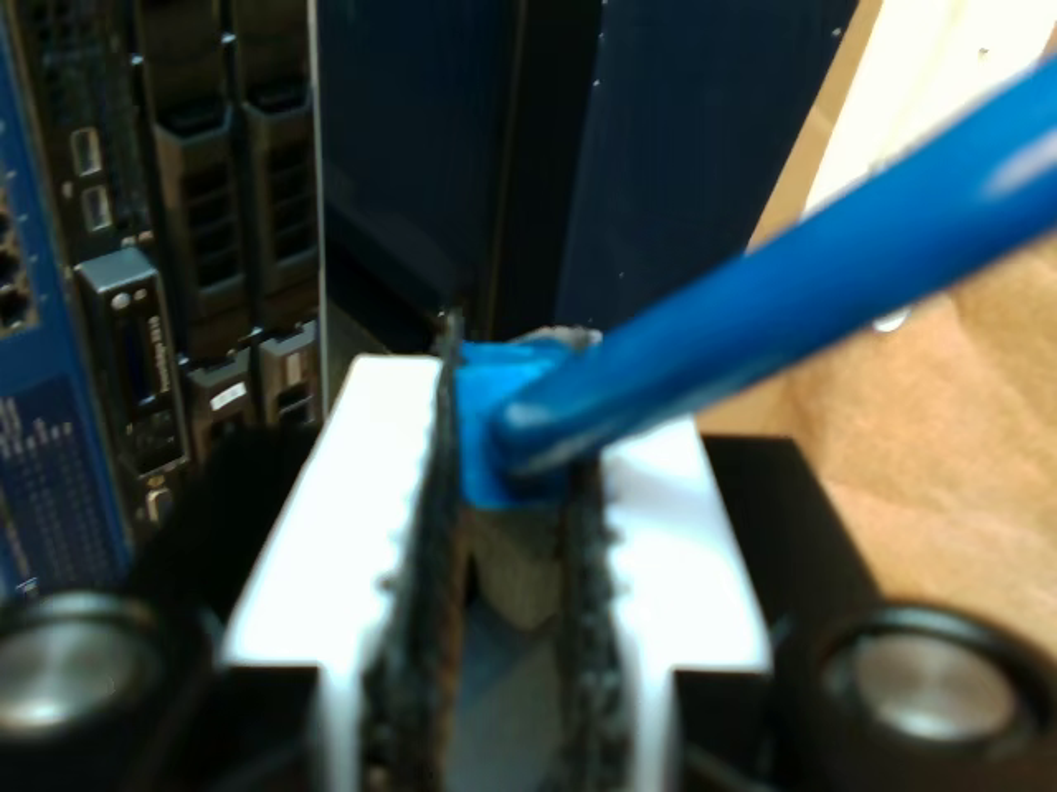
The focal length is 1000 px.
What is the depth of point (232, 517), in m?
0.082
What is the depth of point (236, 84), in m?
0.300
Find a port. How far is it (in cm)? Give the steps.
Location: (86, 139)
Edges: (83, 129), (88, 175)
Size in the image = sqrt((88 - 83)^2 + (175 - 129)^2) = 46 px
True size: about 1.3 cm
Distance = focal length * true size / size in the image = 1000 * 1.3 / 46 = 28.3 cm
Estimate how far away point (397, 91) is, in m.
0.518
